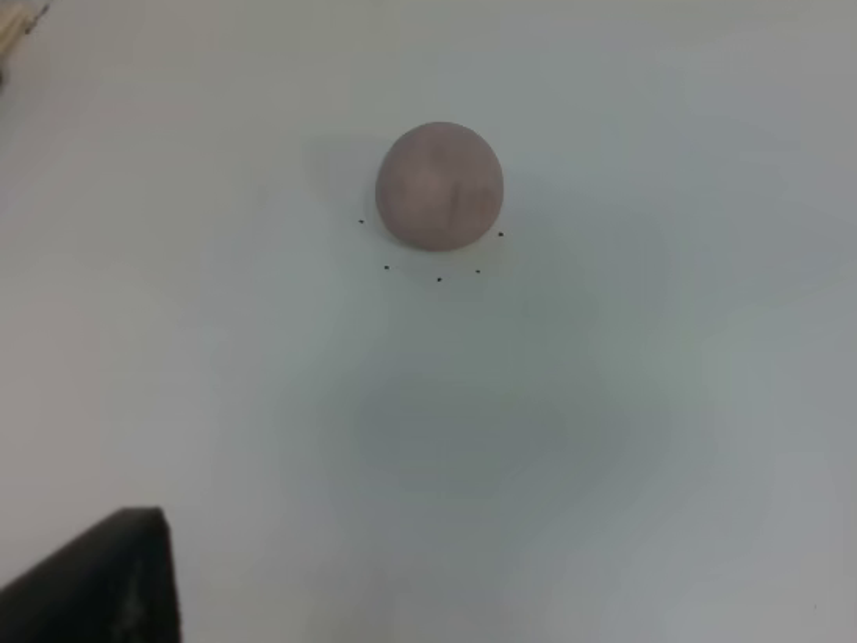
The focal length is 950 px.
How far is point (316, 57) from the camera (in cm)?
61.8
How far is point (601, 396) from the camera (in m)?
0.445
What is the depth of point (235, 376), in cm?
44.8
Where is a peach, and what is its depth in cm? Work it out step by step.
Location: (438, 188)
Edge pixels: (439, 122), (439, 251)
Size in pixels = 251 - 122 = 129 px
True size ≈ 6.7 cm
Distance from the camera = focal length · true size / size in pixels = 950 · 6.7 / 129 = 49.3 cm
